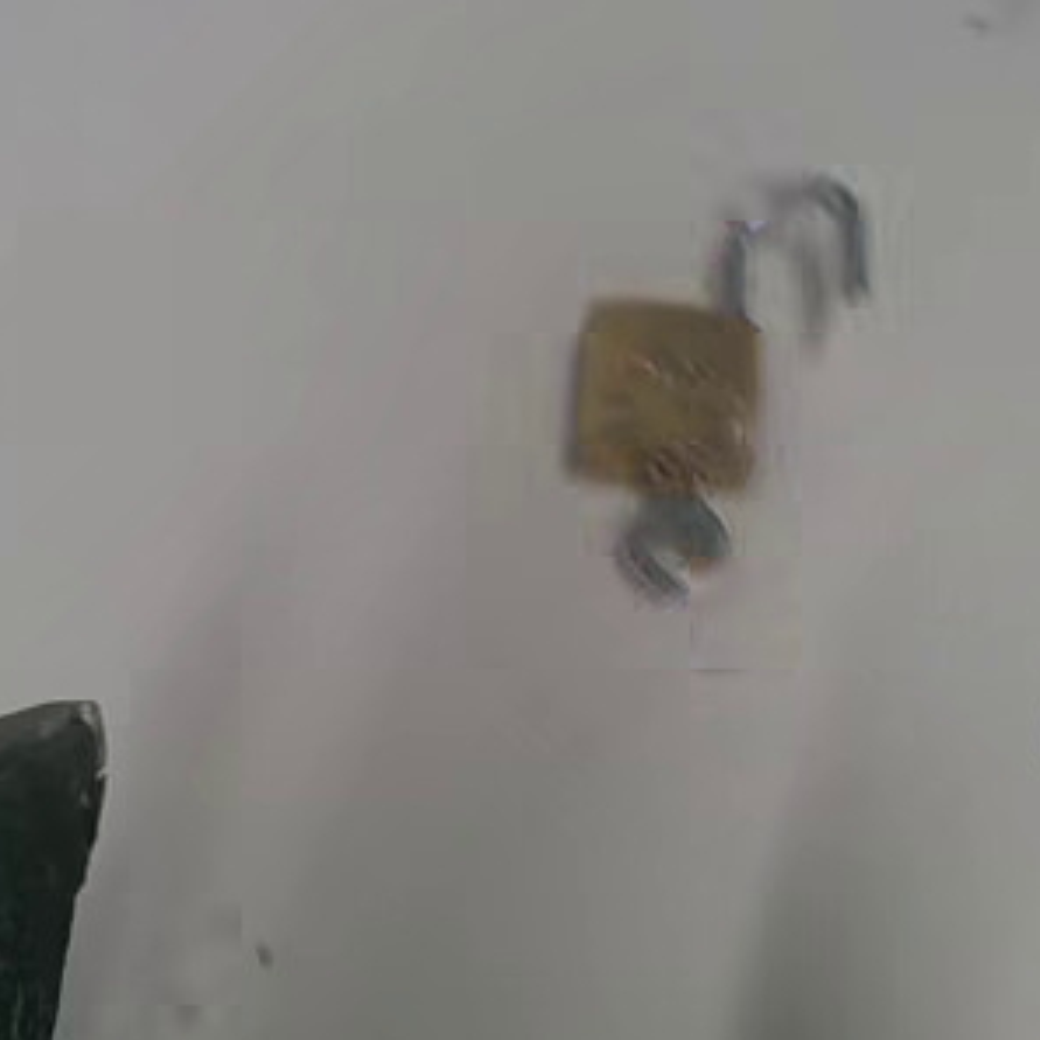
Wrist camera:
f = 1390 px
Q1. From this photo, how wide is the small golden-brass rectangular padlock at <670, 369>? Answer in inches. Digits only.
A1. 0.9

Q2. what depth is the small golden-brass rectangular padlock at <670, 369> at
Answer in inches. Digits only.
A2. 7.3

